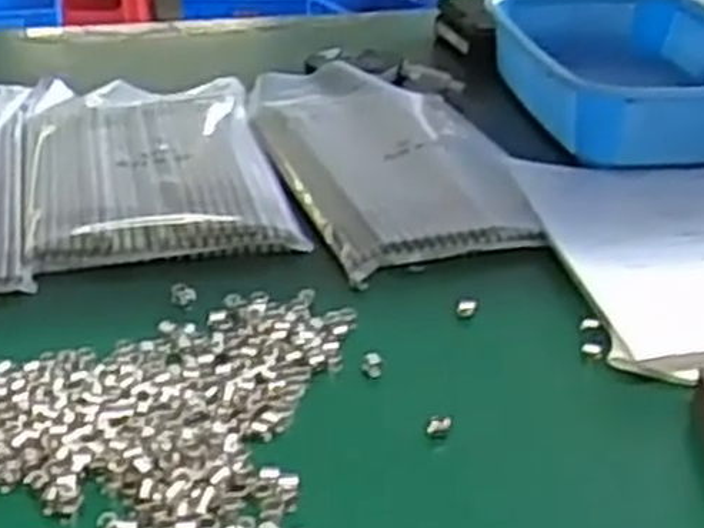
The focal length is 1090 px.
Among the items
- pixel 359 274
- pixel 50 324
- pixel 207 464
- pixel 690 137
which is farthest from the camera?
pixel 690 137

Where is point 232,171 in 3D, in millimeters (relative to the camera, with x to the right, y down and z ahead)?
(-89, -69, 811)

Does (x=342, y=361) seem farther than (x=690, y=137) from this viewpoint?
No

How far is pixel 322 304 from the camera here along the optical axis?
0.675 metres

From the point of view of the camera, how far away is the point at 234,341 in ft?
2.060

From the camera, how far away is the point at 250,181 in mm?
799

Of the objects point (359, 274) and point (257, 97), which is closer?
point (359, 274)

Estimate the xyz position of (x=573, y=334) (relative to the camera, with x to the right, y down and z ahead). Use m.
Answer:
(0.133, 0.042, 0.663)

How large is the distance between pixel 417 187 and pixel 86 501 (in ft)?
1.269

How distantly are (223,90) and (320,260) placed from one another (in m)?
0.324

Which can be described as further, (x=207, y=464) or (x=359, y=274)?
(x=359, y=274)

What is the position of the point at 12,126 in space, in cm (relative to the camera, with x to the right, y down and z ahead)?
(-27.6, -11.2, 87.9)

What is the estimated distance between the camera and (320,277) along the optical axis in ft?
2.330

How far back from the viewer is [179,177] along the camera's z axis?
0.801 m

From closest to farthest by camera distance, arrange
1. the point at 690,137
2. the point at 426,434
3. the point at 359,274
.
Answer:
the point at 426,434 → the point at 359,274 → the point at 690,137

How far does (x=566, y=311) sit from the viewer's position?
689 millimetres

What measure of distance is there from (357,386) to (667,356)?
17.0 cm

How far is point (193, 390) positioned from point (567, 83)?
17.61 inches

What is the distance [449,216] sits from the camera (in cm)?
76.4

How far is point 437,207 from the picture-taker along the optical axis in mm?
775

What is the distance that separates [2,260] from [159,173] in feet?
0.500

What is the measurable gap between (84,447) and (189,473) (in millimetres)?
60

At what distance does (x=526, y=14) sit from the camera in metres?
1.094
